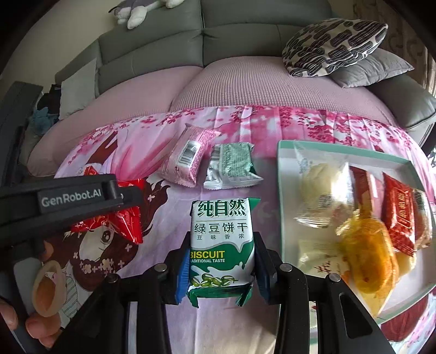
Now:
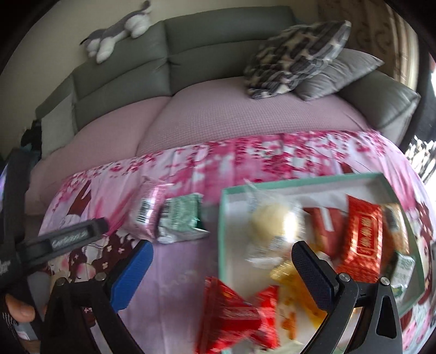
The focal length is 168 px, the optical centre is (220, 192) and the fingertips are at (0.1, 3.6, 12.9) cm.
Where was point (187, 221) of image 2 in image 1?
[241, 165]
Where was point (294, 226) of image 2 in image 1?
[343, 186]
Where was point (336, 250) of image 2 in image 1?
[380, 216]
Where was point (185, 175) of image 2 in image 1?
[230, 128]
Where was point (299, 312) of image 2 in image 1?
[351, 275]
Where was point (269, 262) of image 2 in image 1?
[317, 221]
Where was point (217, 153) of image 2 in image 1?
[262, 114]
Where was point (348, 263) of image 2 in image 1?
[392, 229]
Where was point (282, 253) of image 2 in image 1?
[330, 212]
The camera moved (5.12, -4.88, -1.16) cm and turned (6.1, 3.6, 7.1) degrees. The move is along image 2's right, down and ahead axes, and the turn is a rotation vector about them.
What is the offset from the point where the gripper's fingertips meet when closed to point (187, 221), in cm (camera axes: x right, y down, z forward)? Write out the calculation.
Match in image 1: (241, 165)
Lens distortion: small
Corrected for the turn = (241, 165) rotated by (-6.1, -3.6, -7.1) degrees = (228, 181)
Parallax in x = 228 − 187 = 41 px
Pixels from centre = 228 − 220 = 8 px
Depth = (focal length × move right − pixels from centre × move ahead) ÷ parallax = (168 × 5.12 − 8 × (-1.16)) ÷ 41 = (860.16 − (-9.28)) ÷ 41 = 869.44 ÷ 41 = 21.2 cm
Right of the camera ≈ -4.4 cm
Down from the camera ≈ 3.8 cm
From the fingertips = (right, down, depth) − fingertips = (-4.4, 3.8, 21.2) − (0.1, 3.6, 12.9) = (-4.5, 0.2, 8.3) cm
Between the fingers? no
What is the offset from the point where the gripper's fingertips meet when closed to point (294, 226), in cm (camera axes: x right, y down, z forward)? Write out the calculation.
Match in image 1: (343, 186)
Lens distortion: too large to triangulate
Estimated depth ≈ 16.6 cm
Right of the camera ≈ 7.9 cm
Down from the camera ≈ 3.7 cm
From the fingertips = (right, down, depth) − fingertips = (7.9, 3.7, 16.6) − (0.1, 3.6, 12.9) = (7.8, 0.1, 3.7) cm
Between the fingers? no
